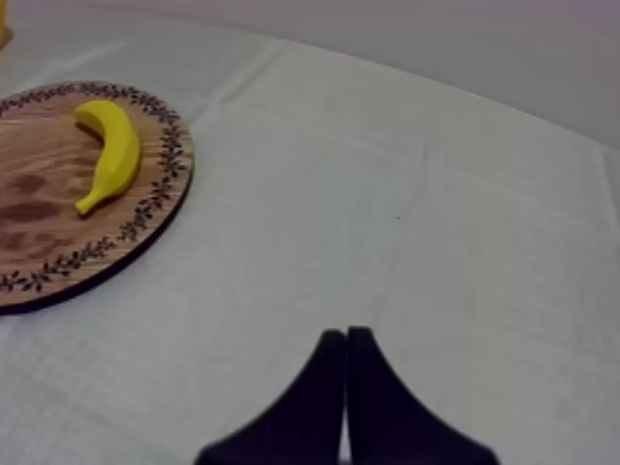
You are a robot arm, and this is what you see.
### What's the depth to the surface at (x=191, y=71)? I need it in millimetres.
548 millimetres

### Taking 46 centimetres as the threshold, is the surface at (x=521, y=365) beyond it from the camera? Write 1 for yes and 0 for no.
0

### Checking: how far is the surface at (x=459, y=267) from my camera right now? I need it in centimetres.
36.9 centimetres

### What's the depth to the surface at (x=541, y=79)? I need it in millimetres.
575 millimetres

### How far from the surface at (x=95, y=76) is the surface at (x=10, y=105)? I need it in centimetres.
11.5 centimetres

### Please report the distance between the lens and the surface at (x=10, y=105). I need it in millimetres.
452 millimetres

